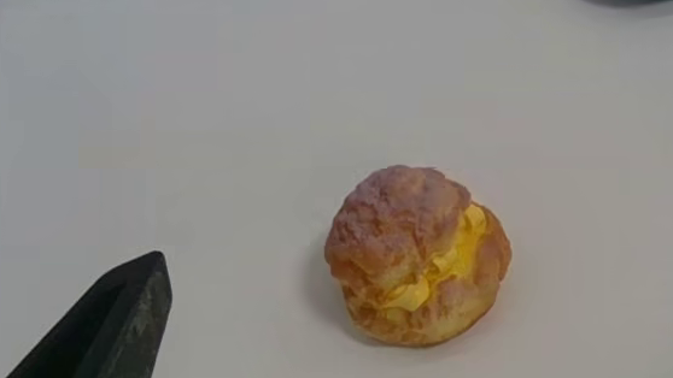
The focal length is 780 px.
[request] Find the true width of the puff at (416, 249). Use inches. Digits only.
[reply] 2.9
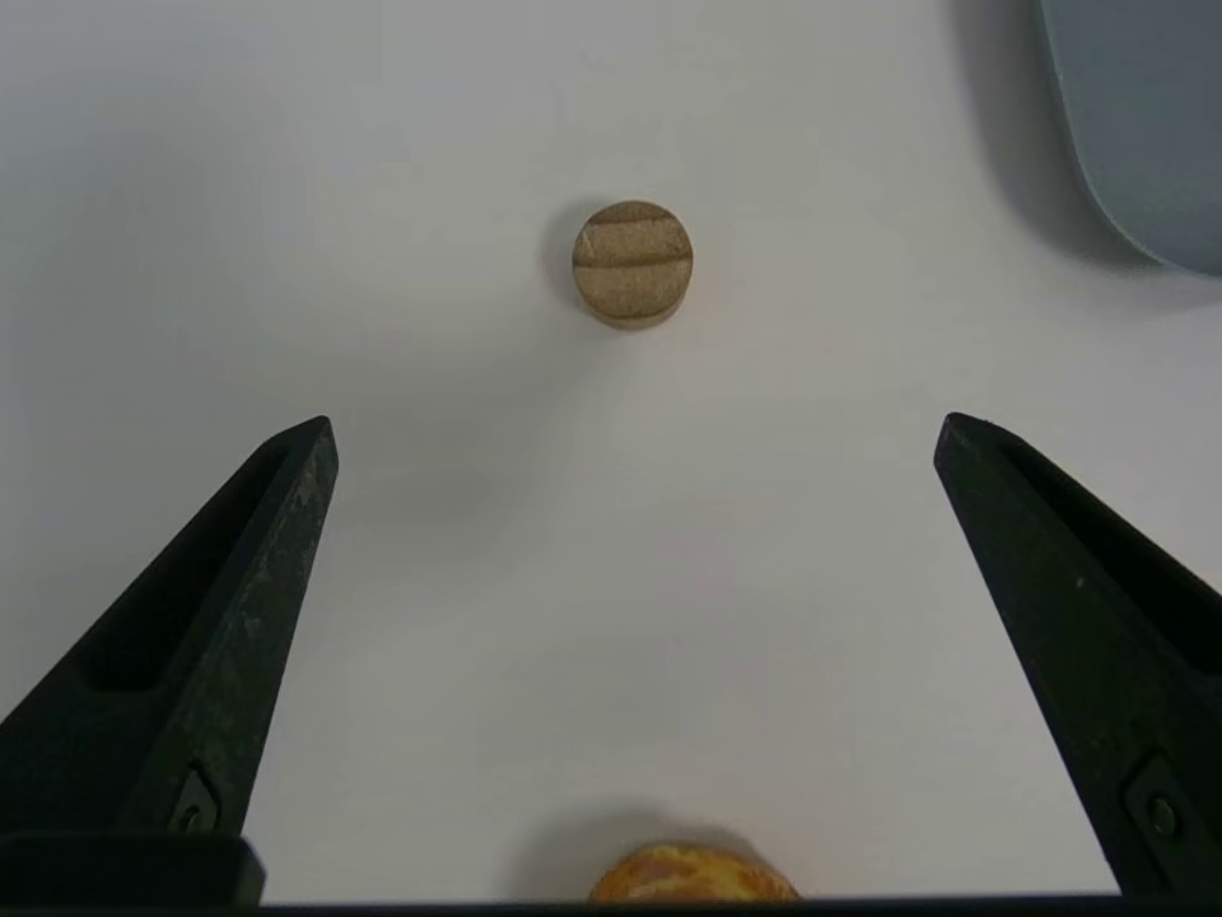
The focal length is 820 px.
[request] Find the true width of the tiny tan-brown cork-like cylinder at (633, 250). Use inches. Digits only.
[reply] 1.2
